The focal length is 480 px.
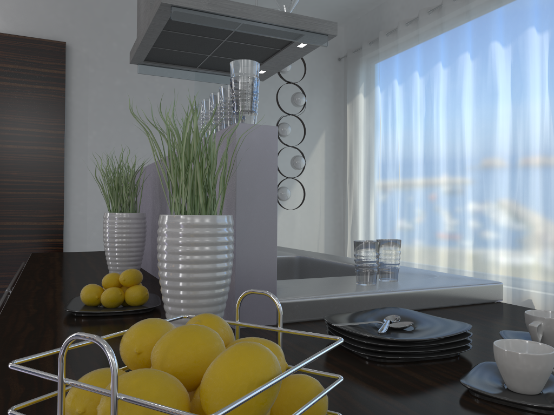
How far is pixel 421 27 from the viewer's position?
473cm

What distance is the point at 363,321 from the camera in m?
0.93

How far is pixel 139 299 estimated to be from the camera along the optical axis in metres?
1.18

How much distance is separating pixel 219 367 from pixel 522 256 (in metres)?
3.95

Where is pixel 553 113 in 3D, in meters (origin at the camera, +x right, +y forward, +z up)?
(2.01, 3.49, 0.69)

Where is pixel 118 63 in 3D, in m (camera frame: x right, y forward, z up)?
(-1.38, 4.20, 1.26)

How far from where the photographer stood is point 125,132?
4.21 metres

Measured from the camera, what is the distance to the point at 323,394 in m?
0.39

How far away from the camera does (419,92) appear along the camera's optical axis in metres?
4.76

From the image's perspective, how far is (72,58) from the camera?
4038 millimetres

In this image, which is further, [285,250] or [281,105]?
[281,105]

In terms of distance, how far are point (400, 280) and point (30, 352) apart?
37.8 inches

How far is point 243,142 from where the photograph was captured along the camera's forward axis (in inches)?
41.2

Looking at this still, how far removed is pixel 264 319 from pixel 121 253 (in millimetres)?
785

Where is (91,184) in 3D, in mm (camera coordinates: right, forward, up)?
(-1582, 4096, 196)

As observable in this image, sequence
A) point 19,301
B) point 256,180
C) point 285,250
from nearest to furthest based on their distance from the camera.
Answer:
1. point 256,180
2. point 19,301
3. point 285,250

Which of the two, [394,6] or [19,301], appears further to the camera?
[394,6]

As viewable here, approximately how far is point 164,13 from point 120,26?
2245 millimetres

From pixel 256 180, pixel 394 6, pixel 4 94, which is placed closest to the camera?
pixel 256 180

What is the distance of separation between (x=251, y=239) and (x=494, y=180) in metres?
3.50

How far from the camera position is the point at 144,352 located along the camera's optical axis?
0.41 meters

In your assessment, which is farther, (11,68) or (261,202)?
(11,68)

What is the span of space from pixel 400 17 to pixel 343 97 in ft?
4.21
